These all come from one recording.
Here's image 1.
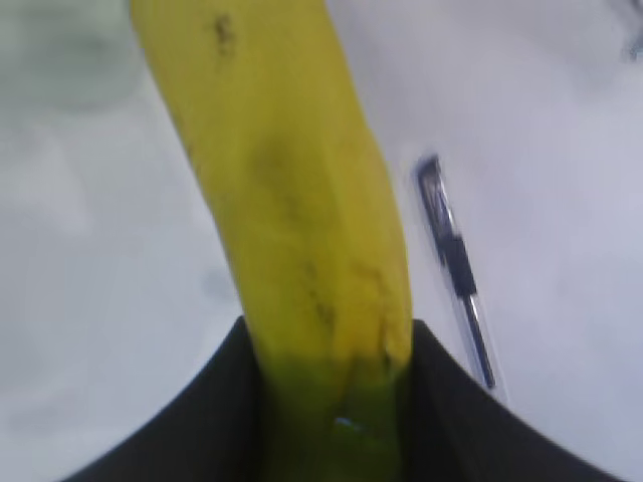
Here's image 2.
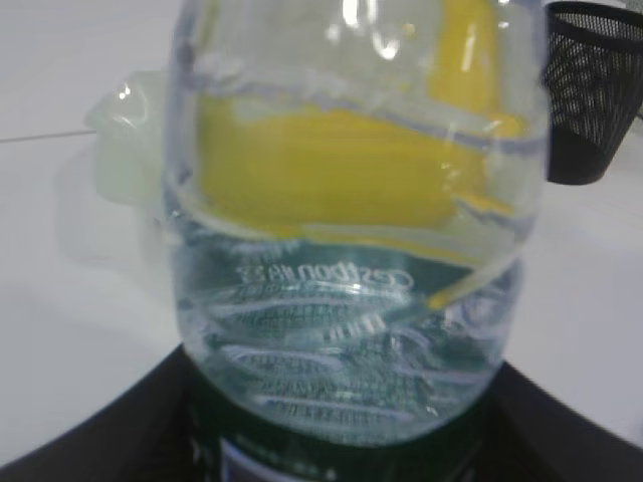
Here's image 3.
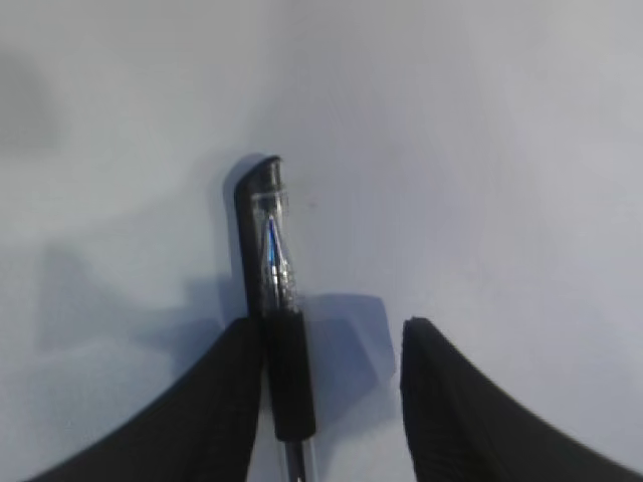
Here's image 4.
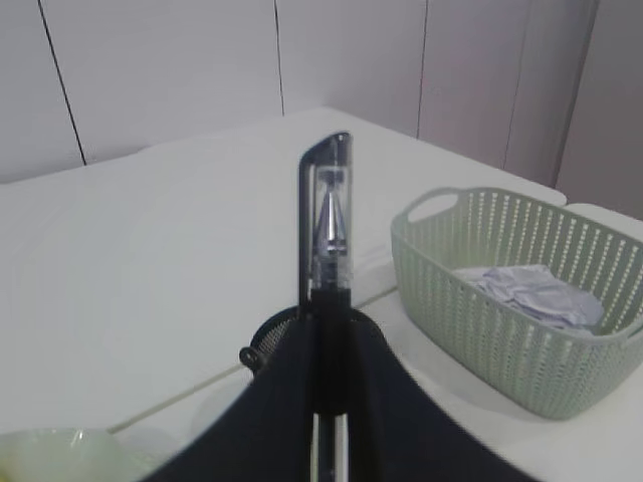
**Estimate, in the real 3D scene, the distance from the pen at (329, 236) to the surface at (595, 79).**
1733 mm

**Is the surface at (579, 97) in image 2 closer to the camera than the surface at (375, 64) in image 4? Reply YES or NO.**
YES

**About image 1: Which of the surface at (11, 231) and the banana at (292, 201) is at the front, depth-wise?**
The banana at (292, 201)

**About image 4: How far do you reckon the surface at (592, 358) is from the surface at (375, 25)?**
930 mm

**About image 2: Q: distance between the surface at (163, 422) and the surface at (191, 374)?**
15 mm

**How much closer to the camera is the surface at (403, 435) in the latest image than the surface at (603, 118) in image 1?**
177 mm

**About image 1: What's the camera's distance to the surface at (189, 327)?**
242 mm

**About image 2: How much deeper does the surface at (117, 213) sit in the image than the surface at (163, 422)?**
200 mm

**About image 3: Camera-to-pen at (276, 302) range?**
118 mm

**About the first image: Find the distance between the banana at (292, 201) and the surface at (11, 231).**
208 mm

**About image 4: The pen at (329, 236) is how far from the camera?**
115 mm

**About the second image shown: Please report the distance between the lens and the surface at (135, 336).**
213 mm

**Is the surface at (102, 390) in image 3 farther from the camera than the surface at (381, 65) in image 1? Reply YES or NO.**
NO

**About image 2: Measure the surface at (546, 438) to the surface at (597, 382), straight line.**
175 mm

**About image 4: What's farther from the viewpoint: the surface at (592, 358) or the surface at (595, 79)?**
The surface at (595, 79)

